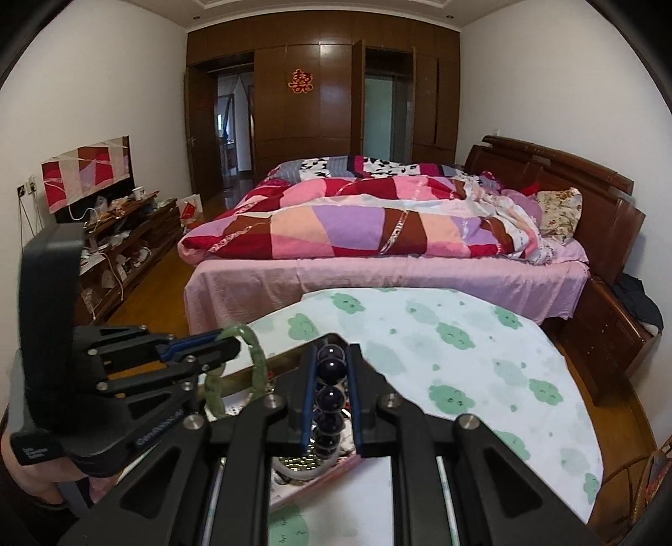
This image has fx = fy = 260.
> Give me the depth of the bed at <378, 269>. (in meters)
0.85
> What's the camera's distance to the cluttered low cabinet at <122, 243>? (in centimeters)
131
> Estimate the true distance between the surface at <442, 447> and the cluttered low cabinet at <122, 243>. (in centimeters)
192
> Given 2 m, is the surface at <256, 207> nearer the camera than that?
Yes
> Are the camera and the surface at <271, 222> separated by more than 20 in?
Yes
